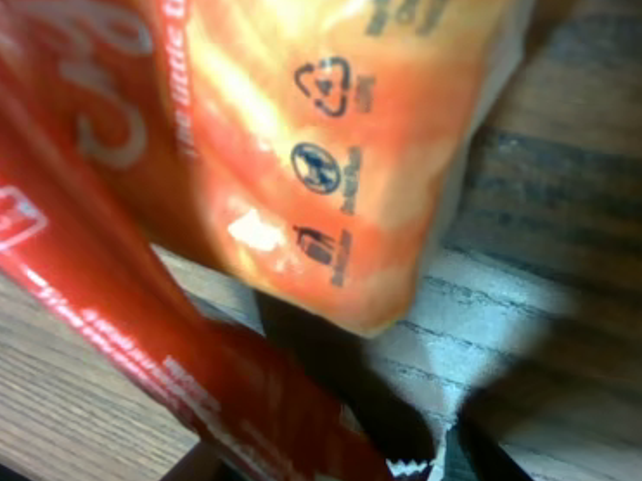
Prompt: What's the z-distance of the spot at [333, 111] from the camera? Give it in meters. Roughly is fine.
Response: 0.04 m from the camera.

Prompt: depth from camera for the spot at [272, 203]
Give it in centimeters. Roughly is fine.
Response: About 5 cm from the camera.

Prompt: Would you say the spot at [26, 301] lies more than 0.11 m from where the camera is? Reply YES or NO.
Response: YES

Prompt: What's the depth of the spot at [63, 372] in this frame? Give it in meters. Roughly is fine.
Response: I'd estimate 0.15 m.

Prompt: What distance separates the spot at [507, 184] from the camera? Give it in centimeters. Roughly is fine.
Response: It's 7 cm away.

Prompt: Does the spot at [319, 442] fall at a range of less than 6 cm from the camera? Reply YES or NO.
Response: NO

